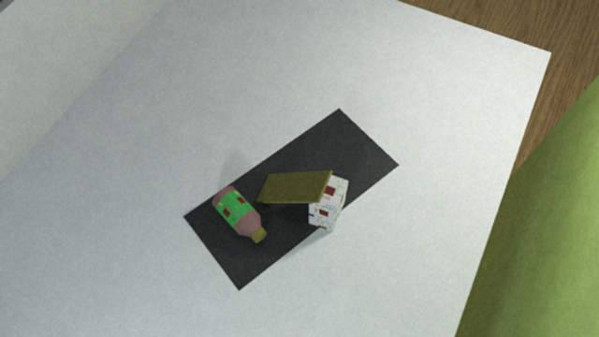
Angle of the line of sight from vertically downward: 28°
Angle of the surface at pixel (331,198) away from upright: 90°
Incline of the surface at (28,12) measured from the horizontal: 90°
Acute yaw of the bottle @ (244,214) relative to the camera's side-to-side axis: 48°
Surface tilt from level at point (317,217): 90°
